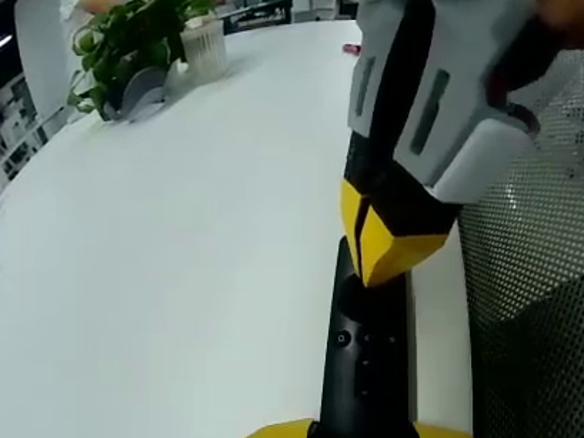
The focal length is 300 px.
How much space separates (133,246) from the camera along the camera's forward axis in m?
0.229

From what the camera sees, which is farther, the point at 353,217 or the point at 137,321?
the point at 137,321

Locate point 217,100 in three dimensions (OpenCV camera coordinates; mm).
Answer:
(-126, -190, 450)

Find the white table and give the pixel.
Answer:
(150, 306)

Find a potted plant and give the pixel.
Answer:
(143,34)

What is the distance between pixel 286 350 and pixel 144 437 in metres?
0.098

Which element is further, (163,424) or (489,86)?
(163,424)

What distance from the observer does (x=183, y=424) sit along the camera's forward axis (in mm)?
122

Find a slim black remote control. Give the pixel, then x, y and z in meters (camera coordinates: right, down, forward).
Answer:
(361,377), at (0.028, 0.069, 0.116)

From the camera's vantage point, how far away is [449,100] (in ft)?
0.229

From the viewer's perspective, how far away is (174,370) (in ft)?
0.477

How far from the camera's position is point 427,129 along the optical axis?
83 mm

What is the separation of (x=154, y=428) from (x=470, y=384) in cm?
16.7

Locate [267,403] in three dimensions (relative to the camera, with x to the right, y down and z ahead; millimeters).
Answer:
(-16, 85, 125)

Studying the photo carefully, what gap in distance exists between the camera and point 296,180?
247mm

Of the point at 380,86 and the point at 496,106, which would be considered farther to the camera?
the point at 380,86

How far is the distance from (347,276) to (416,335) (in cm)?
4.8

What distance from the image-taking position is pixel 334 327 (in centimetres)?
13.8

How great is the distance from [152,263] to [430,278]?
193 millimetres

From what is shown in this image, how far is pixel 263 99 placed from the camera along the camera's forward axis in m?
0.410
